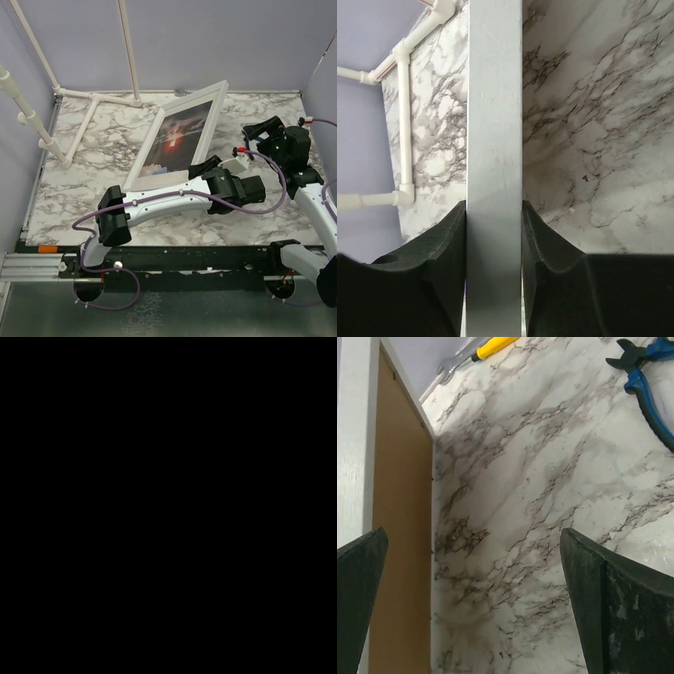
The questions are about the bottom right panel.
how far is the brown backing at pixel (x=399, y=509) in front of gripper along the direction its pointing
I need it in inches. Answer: About 5.2in, forward only.
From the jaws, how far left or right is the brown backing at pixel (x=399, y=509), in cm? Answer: Estimate: 8.9cm left.
